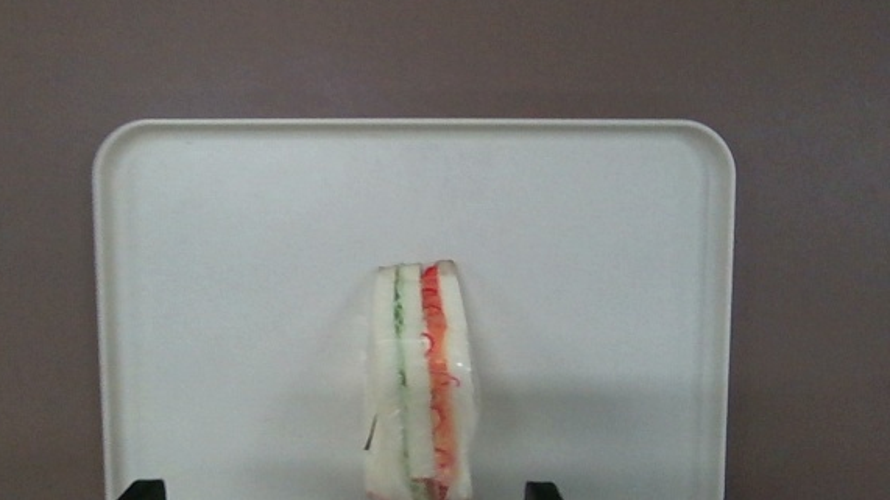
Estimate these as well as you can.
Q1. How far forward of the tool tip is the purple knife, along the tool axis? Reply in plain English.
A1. No purple knife in view, so I can't say.

Q2. I'm aiming for the tray at (204, 304): left or right from here? Reply in plain English.
A2. Hmm, left.

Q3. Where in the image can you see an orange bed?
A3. The camera can't see the orange bed from here.

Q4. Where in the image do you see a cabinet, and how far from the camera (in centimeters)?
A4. I don't see the cabinet anywhere in the frame.

